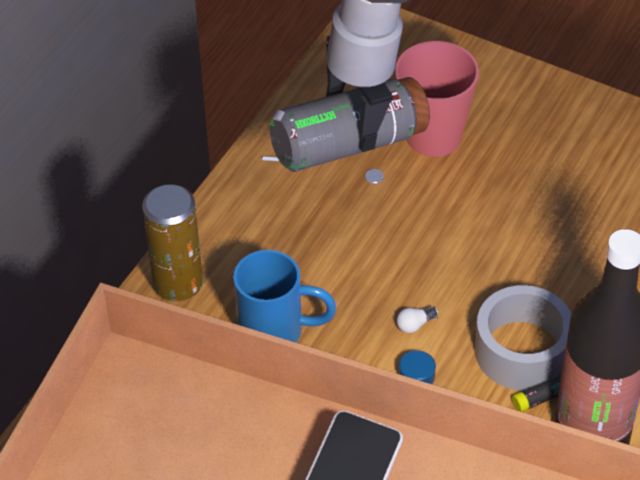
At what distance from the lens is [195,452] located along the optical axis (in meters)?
1.816

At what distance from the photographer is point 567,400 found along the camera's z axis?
174.6 centimetres

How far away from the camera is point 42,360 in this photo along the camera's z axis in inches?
95.61

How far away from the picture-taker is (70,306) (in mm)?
2442

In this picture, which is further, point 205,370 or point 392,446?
point 205,370

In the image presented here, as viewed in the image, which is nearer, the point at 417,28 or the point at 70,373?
the point at 70,373

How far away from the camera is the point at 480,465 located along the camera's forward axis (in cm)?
180.2

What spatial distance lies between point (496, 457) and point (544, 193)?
35.2 centimetres

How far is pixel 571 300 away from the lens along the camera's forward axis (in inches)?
76.09

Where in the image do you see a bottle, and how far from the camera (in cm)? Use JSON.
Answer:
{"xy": [605, 349], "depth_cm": 165.6}

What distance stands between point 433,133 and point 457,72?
77 millimetres

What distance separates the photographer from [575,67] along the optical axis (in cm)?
337.6

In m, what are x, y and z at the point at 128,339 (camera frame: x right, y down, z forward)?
(-0.198, 0.103, 1.904)

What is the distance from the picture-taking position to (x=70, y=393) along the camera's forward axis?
184.8 centimetres

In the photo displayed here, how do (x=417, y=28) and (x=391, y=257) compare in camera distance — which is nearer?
(x=391, y=257)

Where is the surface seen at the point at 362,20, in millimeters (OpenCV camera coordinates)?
(39, -201, 1686)

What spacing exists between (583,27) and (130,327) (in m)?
1.765

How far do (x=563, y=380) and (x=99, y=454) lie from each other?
0.460 metres

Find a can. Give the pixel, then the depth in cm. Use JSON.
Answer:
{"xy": [173, 242], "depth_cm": 185.8}
